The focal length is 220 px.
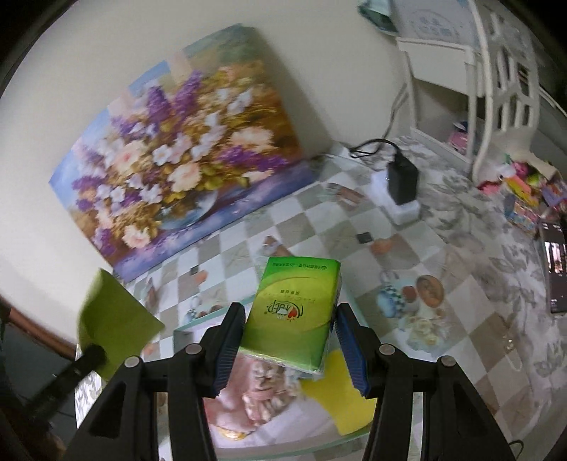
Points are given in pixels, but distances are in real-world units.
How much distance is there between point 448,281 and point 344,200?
0.240 metres

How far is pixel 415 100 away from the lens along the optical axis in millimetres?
427

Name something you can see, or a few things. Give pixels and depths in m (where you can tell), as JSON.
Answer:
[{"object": "white chair", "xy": [496, 71]}, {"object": "green tissue pack", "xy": [293, 312], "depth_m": 0.101}, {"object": "yellow cloth", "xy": [340, 386], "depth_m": 0.205}, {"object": "pink fluffy cloth", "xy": [262, 390], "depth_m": 0.228}]

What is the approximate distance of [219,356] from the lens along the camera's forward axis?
0.236 feet

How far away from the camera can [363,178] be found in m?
0.420

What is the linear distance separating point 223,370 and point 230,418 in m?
0.233

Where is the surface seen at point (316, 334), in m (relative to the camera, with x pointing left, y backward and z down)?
(-0.014, -0.096, 0.039)

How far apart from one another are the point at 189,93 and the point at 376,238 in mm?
434

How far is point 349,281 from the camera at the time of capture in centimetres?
30.8

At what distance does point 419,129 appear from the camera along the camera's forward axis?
19.08 inches

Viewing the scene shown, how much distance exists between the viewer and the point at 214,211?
1.509ft

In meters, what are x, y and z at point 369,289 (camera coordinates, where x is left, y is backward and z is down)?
(-0.116, -0.291, 0.056)

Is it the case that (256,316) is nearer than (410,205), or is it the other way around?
(256,316)

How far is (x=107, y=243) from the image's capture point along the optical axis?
433 mm

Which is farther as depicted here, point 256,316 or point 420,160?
point 420,160

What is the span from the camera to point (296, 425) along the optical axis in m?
0.213

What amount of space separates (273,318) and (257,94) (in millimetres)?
407
